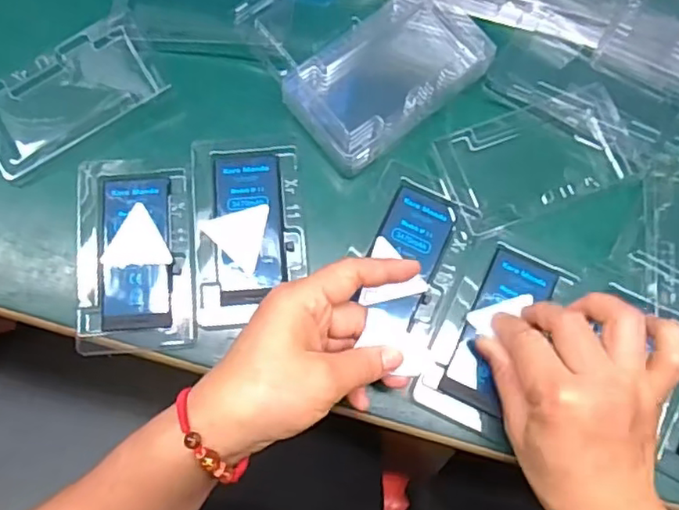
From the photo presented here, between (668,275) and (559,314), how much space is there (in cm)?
9.9

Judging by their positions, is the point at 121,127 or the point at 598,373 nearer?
the point at 598,373

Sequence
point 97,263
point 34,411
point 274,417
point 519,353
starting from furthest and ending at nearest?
point 34,411 → point 97,263 → point 519,353 → point 274,417

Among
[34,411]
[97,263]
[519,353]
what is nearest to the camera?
[519,353]

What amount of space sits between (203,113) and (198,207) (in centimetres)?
7.0

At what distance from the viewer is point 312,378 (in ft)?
0.982

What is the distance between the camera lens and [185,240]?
0.400 meters

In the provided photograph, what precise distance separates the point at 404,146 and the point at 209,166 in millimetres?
133

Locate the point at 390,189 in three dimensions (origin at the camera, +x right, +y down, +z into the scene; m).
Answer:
(0.034, -0.044, 0.410)

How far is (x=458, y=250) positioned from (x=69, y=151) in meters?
0.269

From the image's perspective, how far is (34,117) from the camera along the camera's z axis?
0.418 m

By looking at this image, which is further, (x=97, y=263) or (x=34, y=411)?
(x=34, y=411)

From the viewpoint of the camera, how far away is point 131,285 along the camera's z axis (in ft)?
1.288

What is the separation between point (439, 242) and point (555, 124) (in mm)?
120

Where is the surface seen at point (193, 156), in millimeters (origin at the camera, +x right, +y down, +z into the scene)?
(-98, -66, 411)

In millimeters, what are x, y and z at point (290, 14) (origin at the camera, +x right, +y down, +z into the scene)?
(-35, -174, 441)

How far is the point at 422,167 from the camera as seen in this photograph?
1.356 ft

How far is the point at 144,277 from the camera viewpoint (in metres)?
0.393

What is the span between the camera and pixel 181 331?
15.34 inches

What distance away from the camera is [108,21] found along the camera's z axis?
43.2 cm

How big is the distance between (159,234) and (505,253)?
228 millimetres

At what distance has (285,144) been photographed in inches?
16.56
